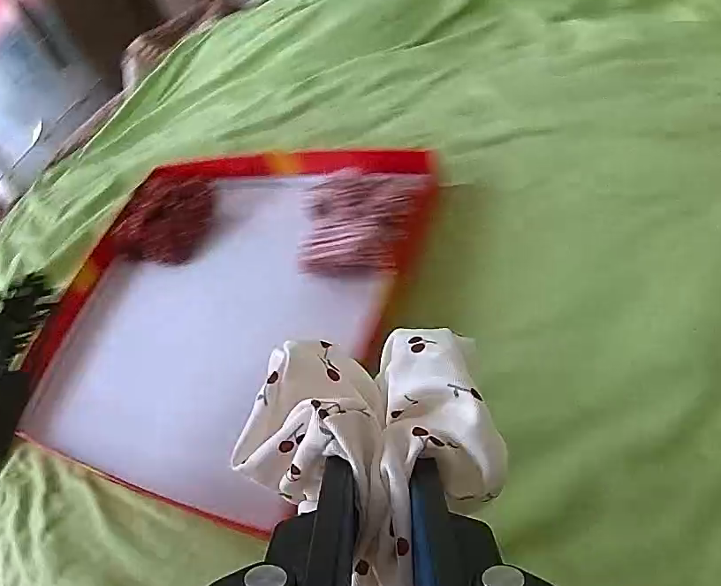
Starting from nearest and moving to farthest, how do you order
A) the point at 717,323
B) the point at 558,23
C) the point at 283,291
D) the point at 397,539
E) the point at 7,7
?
the point at 397,539 → the point at 717,323 → the point at 283,291 → the point at 558,23 → the point at 7,7

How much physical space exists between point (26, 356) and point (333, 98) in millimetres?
354

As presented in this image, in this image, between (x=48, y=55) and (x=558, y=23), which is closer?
(x=558, y=23)

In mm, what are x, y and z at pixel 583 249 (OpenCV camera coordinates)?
(127, -26, 291)

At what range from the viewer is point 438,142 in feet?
1.31

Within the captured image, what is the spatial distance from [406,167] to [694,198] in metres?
0.19

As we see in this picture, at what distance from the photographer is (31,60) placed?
0.92 meters

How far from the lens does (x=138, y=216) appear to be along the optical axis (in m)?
0.41

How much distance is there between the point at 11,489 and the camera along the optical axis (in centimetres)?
30.4

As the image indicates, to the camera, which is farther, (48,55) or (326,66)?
(48,55)

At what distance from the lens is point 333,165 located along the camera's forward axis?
1.302ft

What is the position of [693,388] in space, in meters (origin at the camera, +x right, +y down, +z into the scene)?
(0.156, 0.042, 0.218)

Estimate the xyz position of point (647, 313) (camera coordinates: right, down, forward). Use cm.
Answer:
(14.7, 0.9, 25.1)

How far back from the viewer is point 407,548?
0.10 meters

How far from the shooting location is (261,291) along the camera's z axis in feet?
1.14

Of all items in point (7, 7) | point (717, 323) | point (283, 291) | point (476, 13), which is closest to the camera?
point (717, 323)

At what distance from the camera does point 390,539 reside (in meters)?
0.10

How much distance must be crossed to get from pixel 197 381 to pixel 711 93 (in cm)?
42.6

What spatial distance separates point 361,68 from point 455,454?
48.0cm

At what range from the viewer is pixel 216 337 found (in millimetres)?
336

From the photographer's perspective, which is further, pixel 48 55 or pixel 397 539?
pixel 48 55

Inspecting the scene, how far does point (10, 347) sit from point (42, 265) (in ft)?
0.82

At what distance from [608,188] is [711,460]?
18.3 centimetres
